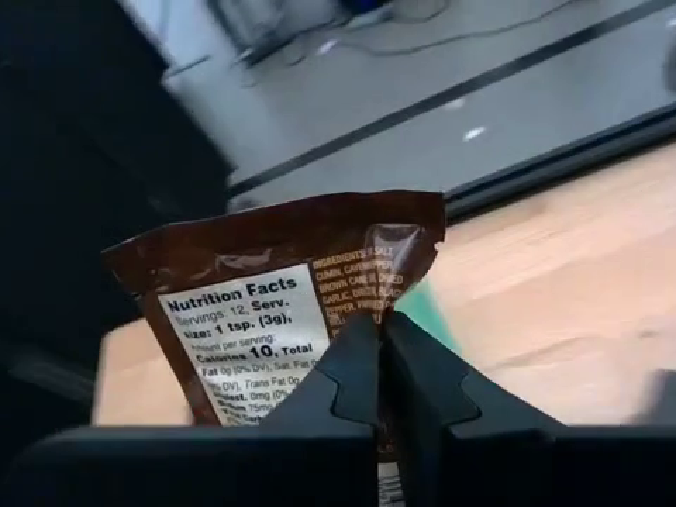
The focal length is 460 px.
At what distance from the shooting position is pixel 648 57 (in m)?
1.387

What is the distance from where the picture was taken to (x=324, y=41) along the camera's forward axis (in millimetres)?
2134

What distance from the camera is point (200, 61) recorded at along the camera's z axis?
2504 millimetres

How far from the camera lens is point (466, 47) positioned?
1733 millimetres

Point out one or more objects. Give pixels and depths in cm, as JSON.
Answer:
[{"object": "brown spice packet", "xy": [286, 283], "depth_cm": 11.8}]

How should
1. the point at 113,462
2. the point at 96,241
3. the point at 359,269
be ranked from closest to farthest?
the point at 113,462 < the point at 359,269 < the point at 96,241

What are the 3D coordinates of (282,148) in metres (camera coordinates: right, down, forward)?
(-0.223, -0.418, 1.821)

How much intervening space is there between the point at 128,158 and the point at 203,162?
1.392 ft

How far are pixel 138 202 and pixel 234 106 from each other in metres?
1.065

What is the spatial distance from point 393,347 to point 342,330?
0.012 metres

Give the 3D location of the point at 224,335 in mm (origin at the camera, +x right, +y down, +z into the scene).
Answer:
(-31, 23, 126)

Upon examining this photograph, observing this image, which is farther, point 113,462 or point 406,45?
point 406,45

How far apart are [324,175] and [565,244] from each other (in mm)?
1361

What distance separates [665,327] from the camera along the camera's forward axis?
268 mm

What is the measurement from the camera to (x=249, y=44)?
91.66 inches

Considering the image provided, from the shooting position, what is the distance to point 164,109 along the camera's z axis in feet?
4.845

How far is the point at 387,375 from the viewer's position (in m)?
0.086

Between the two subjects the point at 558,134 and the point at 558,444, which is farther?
the point at 558,134
